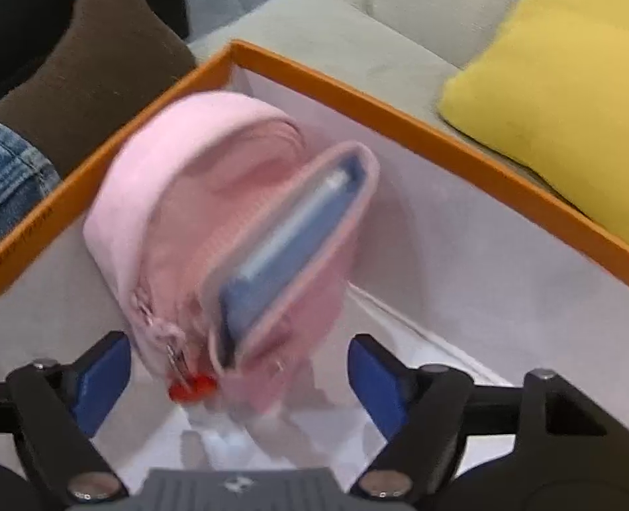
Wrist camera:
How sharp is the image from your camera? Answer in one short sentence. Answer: The image is somewhat soft and blurry.
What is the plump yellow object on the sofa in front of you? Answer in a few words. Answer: A yellow cushion
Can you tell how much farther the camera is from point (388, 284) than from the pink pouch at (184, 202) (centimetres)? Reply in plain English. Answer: Point (388, 284) is more remote from the camera than the pink pouch at (184, 202) by 8.4 cm.
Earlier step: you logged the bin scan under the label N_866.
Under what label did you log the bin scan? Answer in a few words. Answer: The label N_866
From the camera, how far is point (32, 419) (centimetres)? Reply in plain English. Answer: Point (32, 419) lies at roughly 6.7 cm from the camera.
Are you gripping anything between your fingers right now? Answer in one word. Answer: No
